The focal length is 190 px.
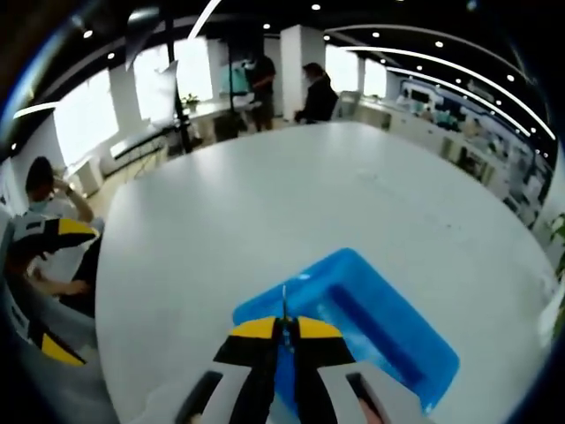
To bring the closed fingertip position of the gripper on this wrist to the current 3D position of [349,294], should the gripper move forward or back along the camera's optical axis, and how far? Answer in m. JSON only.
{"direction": "forward", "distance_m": 0.053}

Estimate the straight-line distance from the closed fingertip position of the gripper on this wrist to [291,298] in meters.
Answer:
0.04

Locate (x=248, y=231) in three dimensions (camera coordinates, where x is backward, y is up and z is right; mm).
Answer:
(-269, -10, -53)

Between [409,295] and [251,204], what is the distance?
0.912 ft

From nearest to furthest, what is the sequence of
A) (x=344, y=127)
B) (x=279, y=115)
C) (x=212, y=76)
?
(x=344, y=127)
(x=212, y=76)
(x=279, y=115)

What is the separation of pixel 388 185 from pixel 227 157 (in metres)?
0.42

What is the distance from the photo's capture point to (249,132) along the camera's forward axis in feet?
6.78

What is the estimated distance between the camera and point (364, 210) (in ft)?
0.98

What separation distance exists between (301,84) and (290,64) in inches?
20.65

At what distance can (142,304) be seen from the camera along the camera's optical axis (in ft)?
0.57

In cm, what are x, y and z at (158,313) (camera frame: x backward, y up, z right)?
(-16.8, -10.6, -15.1)

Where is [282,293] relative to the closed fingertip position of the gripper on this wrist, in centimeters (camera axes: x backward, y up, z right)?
(-2.1, 0.5, -0.6)

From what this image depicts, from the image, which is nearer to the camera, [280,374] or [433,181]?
[280,374]

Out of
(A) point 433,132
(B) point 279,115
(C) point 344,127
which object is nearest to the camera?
(C) point 344,127

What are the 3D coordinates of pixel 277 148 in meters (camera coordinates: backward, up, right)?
(-0.520, 0.224, -0.021)

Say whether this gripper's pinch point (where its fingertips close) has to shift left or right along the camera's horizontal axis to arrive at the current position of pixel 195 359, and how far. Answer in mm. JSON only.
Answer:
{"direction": "left", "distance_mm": 93}

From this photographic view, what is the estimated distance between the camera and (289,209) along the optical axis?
0.30 metres

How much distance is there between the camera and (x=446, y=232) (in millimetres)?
255

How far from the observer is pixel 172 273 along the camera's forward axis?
21.2cm

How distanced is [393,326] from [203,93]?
4305 mm

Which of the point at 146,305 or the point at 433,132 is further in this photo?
the point at 433,132

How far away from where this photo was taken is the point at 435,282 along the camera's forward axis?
0.615 feet

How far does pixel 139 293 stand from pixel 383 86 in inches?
257.13

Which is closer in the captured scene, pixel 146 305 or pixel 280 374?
pixel 280 374

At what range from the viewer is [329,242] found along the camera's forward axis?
0.25 metres

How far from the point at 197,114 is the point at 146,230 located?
6.341ft

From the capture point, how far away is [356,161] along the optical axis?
455 mm
